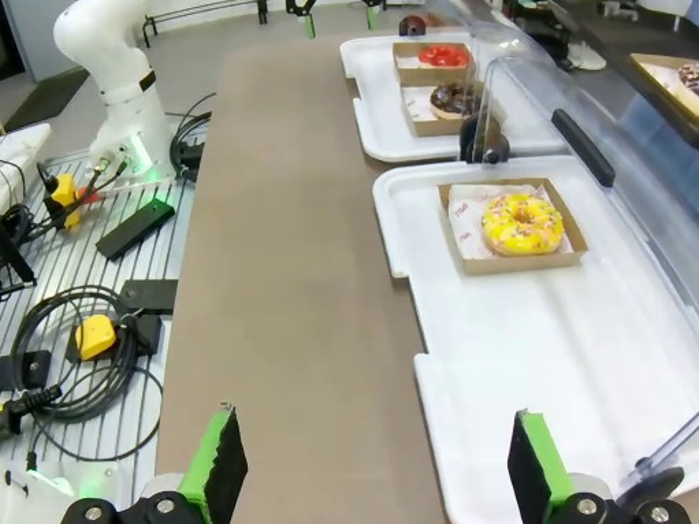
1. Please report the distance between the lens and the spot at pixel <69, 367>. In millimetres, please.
Roughly 637 millimetres.
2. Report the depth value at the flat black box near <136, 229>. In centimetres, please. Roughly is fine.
It's about 83 centimetres away.
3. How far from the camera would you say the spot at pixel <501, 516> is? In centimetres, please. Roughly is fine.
Maybe 34 centimetres.
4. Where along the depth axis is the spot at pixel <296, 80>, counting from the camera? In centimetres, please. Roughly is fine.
90 centimetres from the camera.
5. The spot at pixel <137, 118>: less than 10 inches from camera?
No
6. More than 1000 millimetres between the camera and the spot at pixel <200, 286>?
No
